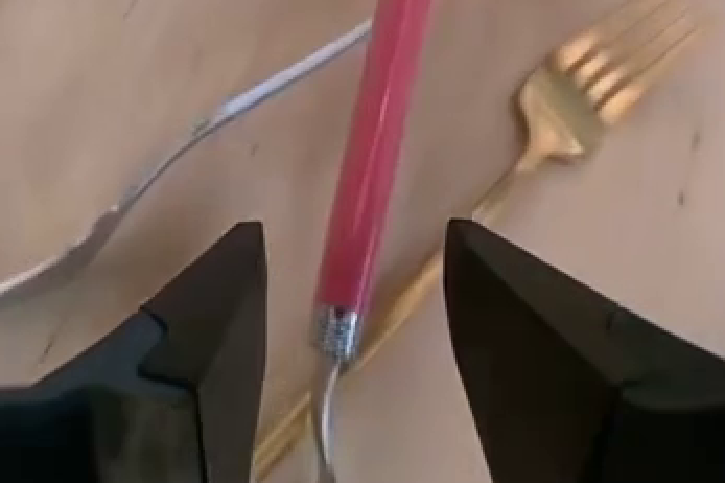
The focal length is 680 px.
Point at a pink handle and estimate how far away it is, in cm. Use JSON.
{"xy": [402, 15], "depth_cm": 14.3}
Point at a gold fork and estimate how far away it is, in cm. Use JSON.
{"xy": [596, 74], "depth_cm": 16.6}
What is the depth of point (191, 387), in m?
0.059
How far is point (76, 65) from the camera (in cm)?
14.2
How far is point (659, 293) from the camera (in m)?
0.165
